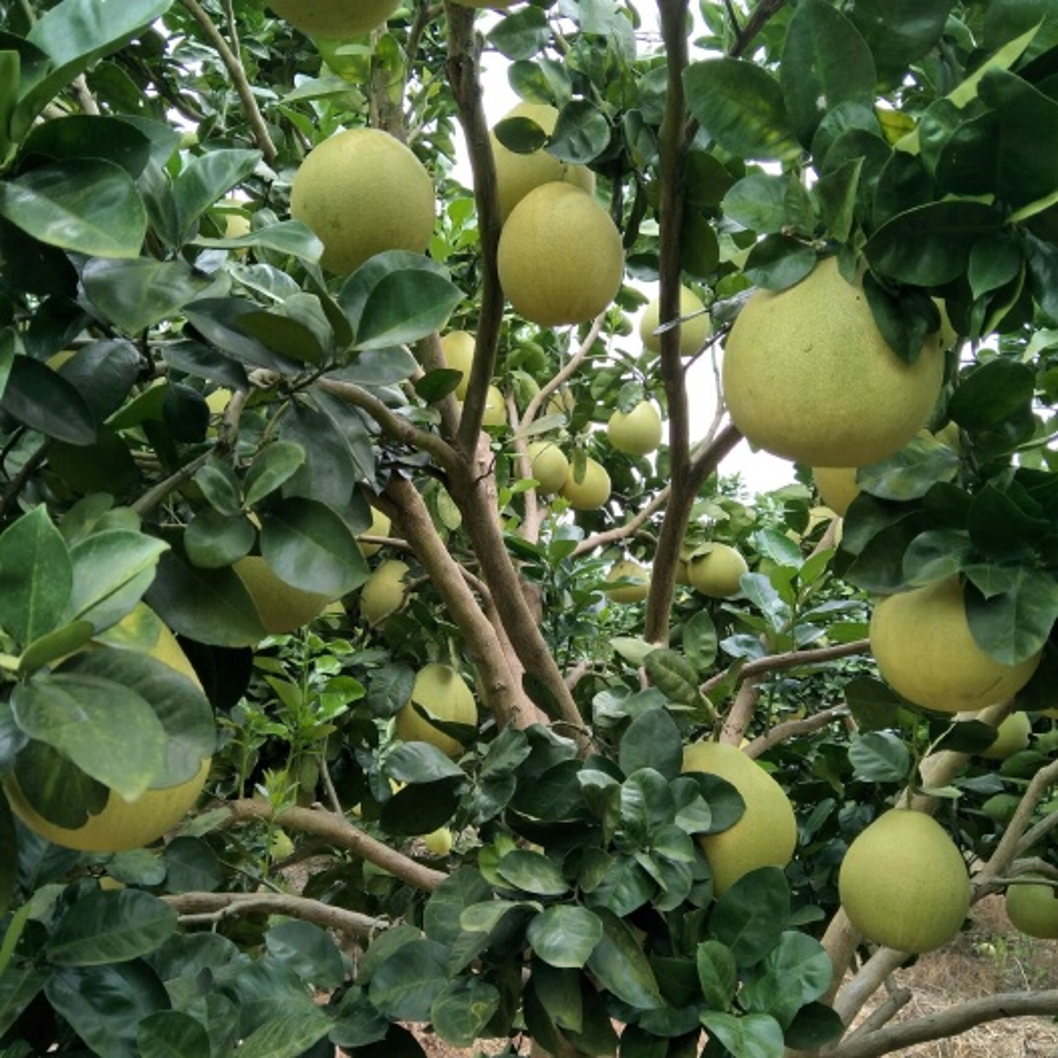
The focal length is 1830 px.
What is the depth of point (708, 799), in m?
1.818
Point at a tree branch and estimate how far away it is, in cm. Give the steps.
Position in the image: (337, 837)
Edges: (230, 801), (444, 879)
Size in the image = √((444 − 230)² + (879 − 801)²) = 228 px
Actual size ≈ 28.3 cm
Distance = focal length × actual size ÷ size in the image = 1830 × 28.3 ÷ 228 = 227.1 cm
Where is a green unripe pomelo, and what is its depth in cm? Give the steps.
Position in the image: (754, 823)
Edges: (724, 744), (760, 865)
Size in the image = √((760 − 724)² + (865 − 744)²) = 126 px
Actual size ≈ 12.7 cm
Distance = focal length × actual size ÷ size in the image = 1830 × 12.7 ÷ 126 = 184.5 cm
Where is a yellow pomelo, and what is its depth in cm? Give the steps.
Position in the image: (825, 375)
Edges: (732, 331), (923, 422)
Size in the image = √((923 − 732)² + (422 − 331)²) = 212 px
Actual size ≈ 17.1 cm
Distance = focal length × actual size ÷ size in the image = 1830 × 17.1 ÷ 212 = 147.6 cm
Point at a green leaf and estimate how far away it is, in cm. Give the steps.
Position in the image: (932, 240)
Edges: (871, 265), (1000, 214)
Size in the image = √((1000 − 871)² + (265 − 214)²) = 139 px
Actual size ≈ 10.8 cm
Distance = focal length × actual size ÷ size in the image = 1830 × 10.8 ÷ 139 = 142.2 cm
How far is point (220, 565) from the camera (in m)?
1.394
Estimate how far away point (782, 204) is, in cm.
150.7
